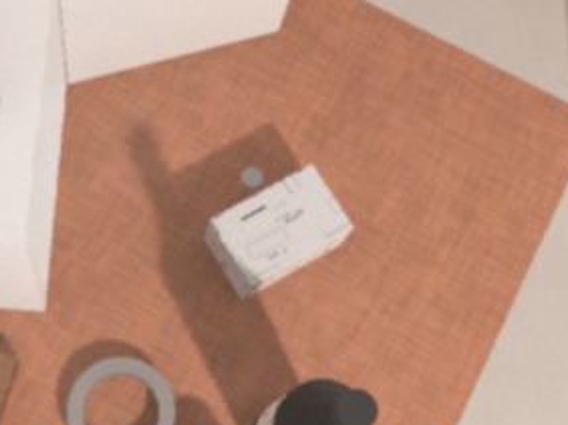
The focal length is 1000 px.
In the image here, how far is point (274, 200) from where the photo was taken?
101.9 cm

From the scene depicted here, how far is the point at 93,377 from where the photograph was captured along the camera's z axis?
981 millimetres

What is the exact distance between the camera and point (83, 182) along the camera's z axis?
3.492 feet

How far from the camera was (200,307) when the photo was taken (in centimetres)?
104.5

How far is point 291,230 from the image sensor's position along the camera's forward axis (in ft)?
3.323

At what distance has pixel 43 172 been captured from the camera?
1.047 m

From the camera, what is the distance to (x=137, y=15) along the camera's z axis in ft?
3.271
